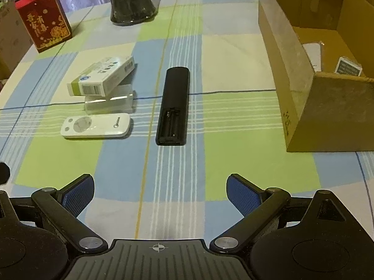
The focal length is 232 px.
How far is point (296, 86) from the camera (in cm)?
22.3
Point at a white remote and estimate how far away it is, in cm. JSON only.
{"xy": [96, 126], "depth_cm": 33.5}
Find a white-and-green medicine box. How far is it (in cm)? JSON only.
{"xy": [102, 77], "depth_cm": 33.8}
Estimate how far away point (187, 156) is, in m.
0.290
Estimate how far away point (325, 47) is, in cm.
37.2
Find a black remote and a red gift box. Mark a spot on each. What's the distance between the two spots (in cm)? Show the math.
Black remote: pixel (172, 105), depth ≈ 33.5 cm
Red gift box: pixel (43, 18), depth ≈ 49.4 cm
Offset across the image ≈ 39.5 cm
Depth offset = 49.4 - 33.5 = 15.9 cm
Total distance = sqrt(offset across the image^2 + depth offset^2) = sqrt(39.5^2 + 15.9^2) = 42.6 cm
